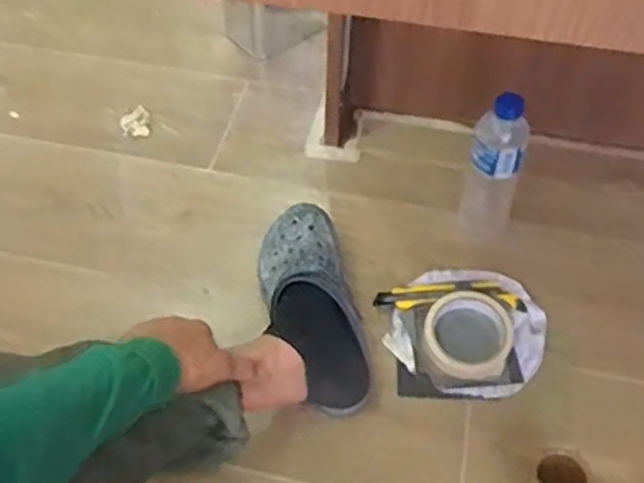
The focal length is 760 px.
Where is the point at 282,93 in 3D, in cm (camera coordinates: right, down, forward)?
(-6.1, -22.7, 115.4)

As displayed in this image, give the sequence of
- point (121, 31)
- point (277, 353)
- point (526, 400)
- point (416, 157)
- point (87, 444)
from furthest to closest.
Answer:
point (121, 31), point (416, 157), point (526, 400), point (277, 353), point (87, 444)

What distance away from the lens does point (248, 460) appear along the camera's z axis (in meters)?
0.791

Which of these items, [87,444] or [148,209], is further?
[148,209]

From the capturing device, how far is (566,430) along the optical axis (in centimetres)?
84.2

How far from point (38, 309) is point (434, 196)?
52.3 cm

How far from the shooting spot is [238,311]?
91.0cm

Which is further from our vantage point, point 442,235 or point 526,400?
point 442,235

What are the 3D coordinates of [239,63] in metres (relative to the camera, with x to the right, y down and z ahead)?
(-0.137, -0.295, 1.249)

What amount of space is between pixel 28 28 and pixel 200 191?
47.3cm

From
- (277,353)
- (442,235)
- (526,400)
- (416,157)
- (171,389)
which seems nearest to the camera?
(171,389)

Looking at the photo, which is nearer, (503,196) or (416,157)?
(503,196)

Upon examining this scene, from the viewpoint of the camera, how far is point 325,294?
2.688 ft

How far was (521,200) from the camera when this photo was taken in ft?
3.304

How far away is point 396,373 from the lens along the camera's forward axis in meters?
0.856

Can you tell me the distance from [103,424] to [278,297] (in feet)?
0.994

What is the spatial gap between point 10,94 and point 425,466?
0.818 m

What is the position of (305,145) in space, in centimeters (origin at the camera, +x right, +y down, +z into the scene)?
(-2.4, -13.7, 108.1)

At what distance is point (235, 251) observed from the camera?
3.144 feet

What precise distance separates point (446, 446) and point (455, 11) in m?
0.596

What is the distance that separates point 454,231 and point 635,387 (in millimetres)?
275

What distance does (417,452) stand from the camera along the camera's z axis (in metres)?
0.807

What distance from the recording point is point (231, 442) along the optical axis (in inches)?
28.58
